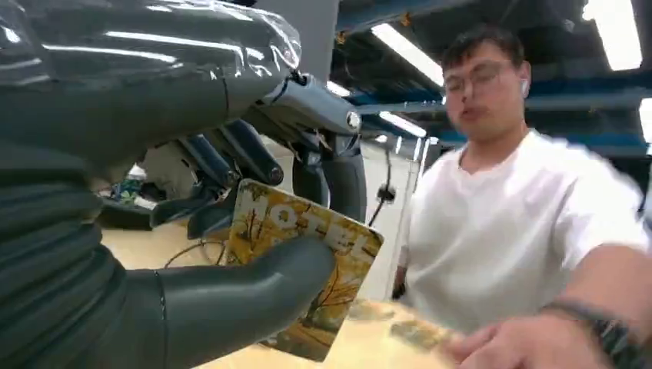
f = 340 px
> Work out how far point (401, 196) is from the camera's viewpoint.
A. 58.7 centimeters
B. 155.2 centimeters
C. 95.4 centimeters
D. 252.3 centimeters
A
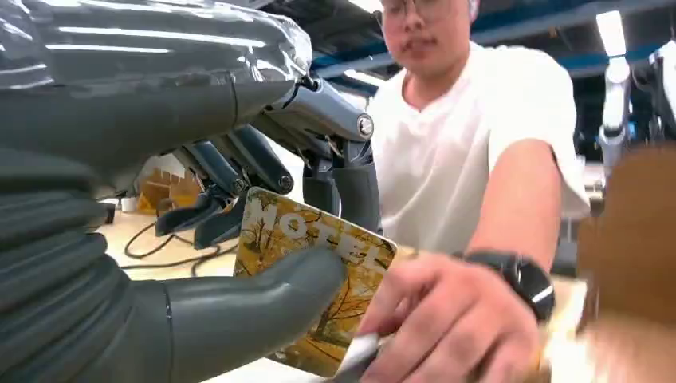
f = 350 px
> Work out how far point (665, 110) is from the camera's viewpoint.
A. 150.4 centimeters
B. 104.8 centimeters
A
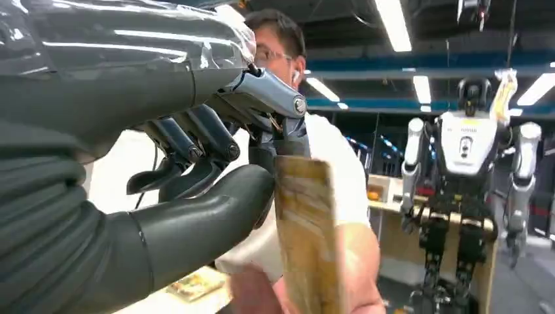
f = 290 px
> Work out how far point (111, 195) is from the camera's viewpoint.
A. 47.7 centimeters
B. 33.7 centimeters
A
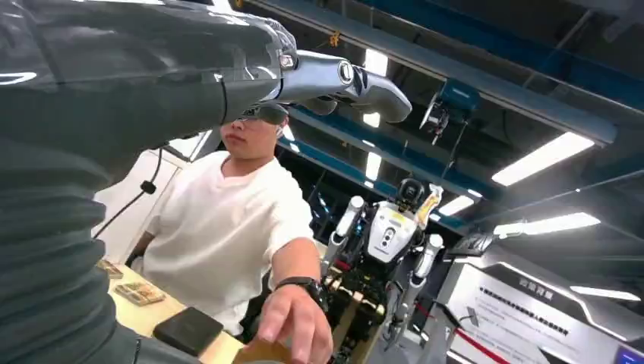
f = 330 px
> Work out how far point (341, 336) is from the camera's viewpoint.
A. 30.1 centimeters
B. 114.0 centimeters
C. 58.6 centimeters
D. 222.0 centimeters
D
